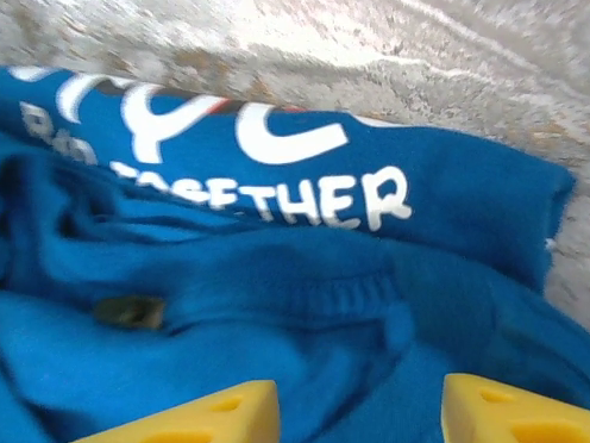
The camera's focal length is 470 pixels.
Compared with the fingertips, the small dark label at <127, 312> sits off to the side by 6.3 centimetres to the left.
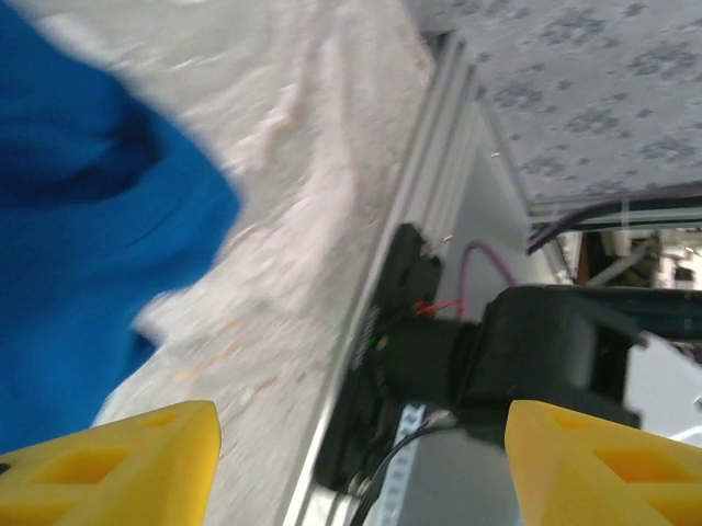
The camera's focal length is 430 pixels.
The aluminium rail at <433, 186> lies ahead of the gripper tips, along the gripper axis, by 30.5 centimetres.
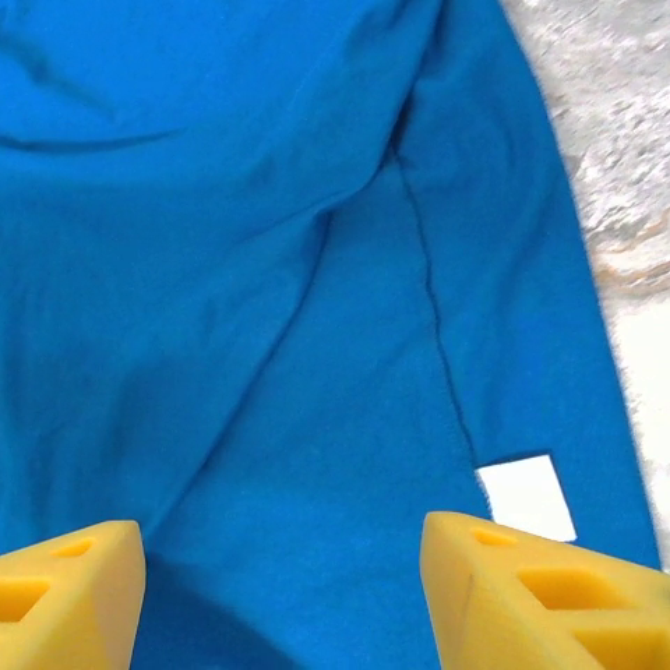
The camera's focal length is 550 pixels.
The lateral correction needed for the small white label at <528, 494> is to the right.
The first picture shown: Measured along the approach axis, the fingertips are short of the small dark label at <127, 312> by 3.4 centimetres.
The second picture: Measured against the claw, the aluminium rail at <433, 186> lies right.
